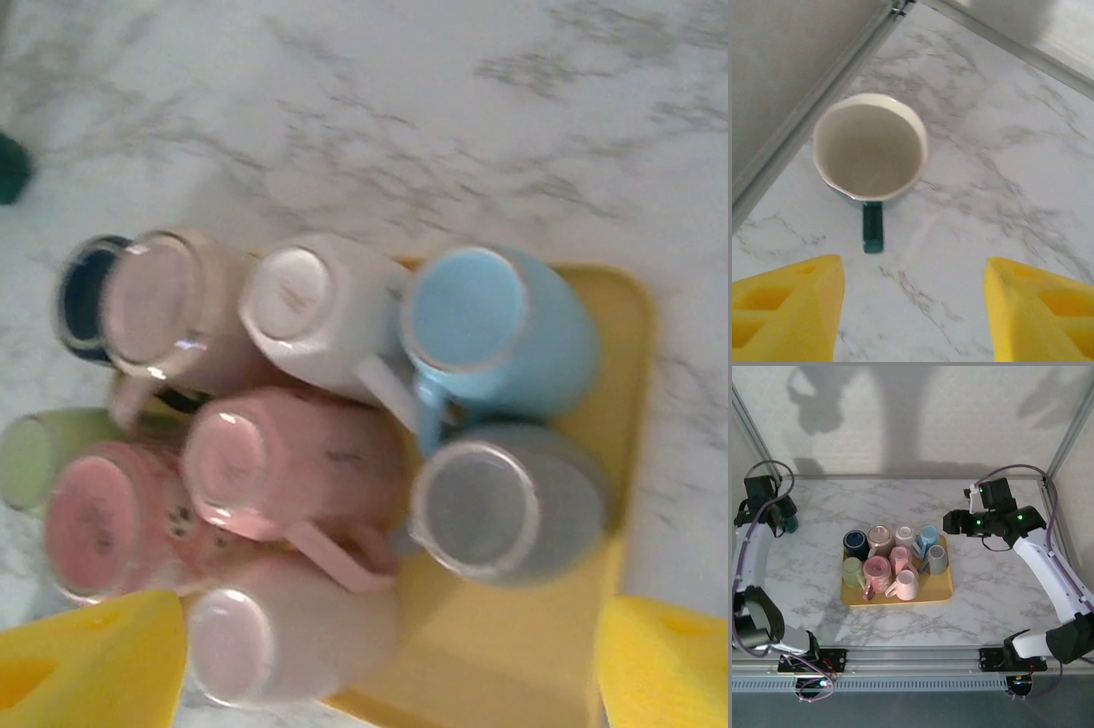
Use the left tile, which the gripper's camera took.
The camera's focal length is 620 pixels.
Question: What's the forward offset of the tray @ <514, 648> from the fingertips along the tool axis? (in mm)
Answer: 170 mm

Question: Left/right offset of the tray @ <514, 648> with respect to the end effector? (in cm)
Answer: Right by 6.5 cm

